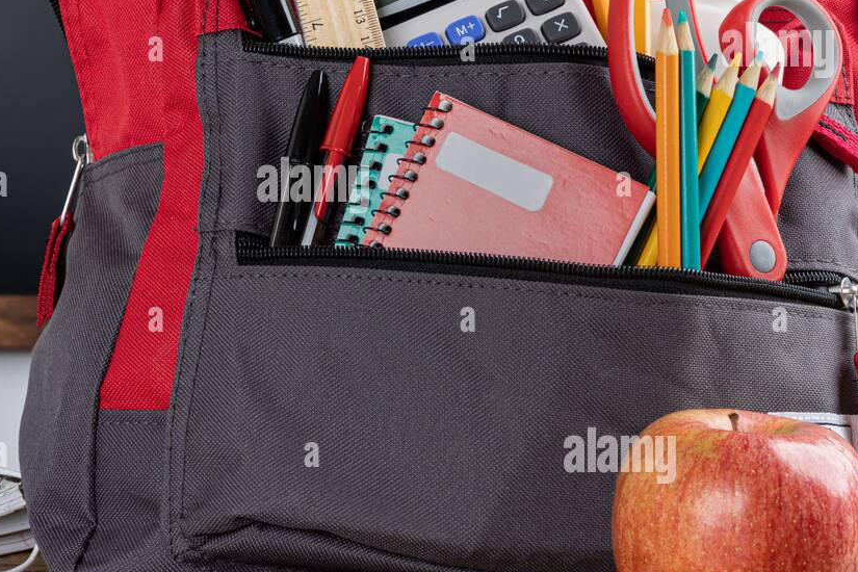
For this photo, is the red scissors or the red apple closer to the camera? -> the red apple
